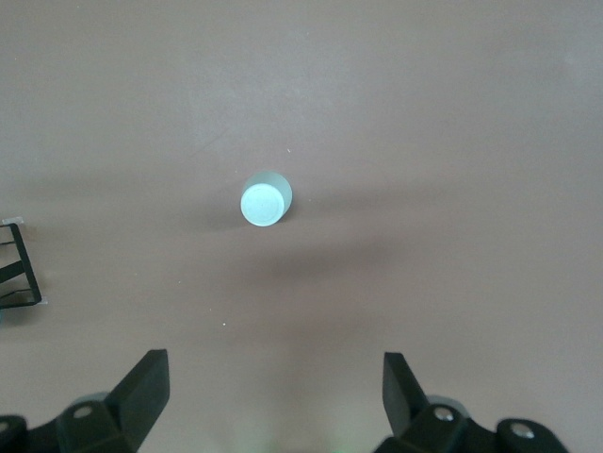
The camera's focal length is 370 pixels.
* **estimated depth of the surface at (358, 164) (inches):** 21.4
* **distance from camera to the surface at (47, 185) (inches):** 21.2
* **camera-to-surface at (247, 350) distance (inches):** 24.1
* **the surface at (57, 381) camera depth (inches):** 24.3
* **the surface at (103, 51)-the surface at (461, 348) closer to camera:** surface at (103, 51)
* **distance camera to the surface at (61, 339) (inches):** 23.6
